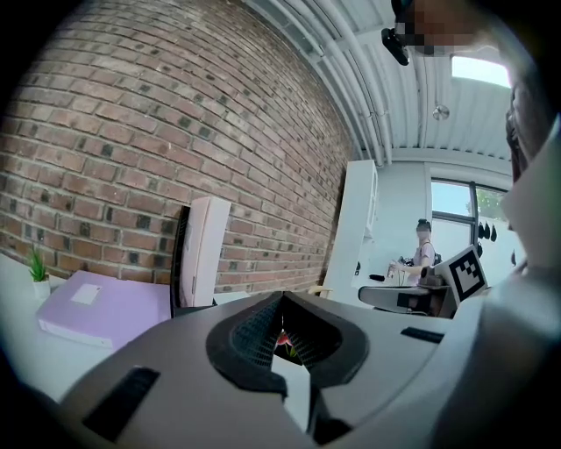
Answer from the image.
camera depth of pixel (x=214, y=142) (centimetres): 41.2
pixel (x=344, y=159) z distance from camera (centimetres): 129.6
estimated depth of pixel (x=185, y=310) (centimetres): 18.0
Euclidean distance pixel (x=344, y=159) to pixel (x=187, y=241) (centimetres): 157.8
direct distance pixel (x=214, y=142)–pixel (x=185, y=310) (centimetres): 51.6
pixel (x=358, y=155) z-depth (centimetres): 175.3
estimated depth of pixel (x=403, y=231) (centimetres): 147.3
